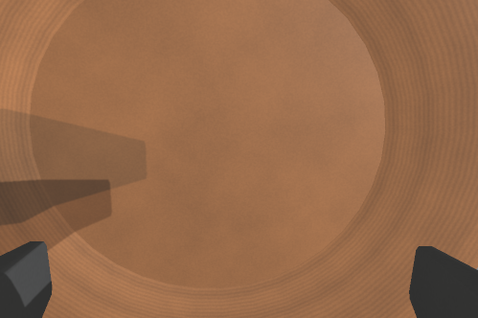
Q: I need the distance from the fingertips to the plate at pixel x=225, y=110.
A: The fingertips are 7.5 centimetres from the plate at pixel x=225, y=110.
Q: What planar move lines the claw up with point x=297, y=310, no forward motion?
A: That's 2.8 centimetres right and 7.1 centimetres down.
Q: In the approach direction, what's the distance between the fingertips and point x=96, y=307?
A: 6.5 centimetres more.
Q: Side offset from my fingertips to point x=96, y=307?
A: About 5.8 centimetres left.
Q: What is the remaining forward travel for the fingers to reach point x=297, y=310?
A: About 6.9 centimetres, forward only.
